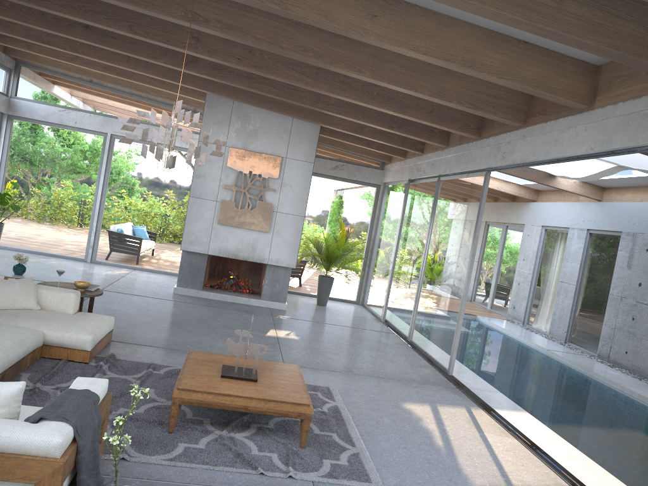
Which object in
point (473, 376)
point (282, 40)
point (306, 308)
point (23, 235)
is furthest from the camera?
point (23, 235)

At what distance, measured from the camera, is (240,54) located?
6804mm

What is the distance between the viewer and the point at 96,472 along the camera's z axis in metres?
3.14

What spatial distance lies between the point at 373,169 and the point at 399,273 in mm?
2880

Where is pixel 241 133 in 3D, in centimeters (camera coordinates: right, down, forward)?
(-144, -190, 977)

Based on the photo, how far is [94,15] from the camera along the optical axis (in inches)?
258

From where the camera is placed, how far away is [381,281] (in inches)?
442

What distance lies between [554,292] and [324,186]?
18.9 ft

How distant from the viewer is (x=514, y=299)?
47.2 ft

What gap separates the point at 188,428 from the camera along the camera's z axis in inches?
167

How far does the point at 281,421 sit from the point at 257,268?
7.46m

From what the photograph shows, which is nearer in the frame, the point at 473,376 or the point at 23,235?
the point at 473,376

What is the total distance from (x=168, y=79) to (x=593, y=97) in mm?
6426

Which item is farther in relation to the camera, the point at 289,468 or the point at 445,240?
the point at 445,240

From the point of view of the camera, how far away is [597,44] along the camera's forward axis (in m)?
3.70

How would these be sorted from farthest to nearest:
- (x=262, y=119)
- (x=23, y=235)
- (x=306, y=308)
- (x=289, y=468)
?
1. (x=23, y=235)
2. (x=306, y=308)
3. (x=262, y=119)
4. (x=289, y=468)

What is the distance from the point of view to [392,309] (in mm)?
10444

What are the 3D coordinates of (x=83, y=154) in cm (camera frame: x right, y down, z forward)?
(-491, -180, 1147)

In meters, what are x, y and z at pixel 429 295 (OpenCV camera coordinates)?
(1.63, 0.81, 8.66)

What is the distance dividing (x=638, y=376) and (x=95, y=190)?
10.8 metres

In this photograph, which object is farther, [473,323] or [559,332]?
[473,323]

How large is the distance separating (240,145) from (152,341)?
436 cm

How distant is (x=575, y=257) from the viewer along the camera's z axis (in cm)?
1209
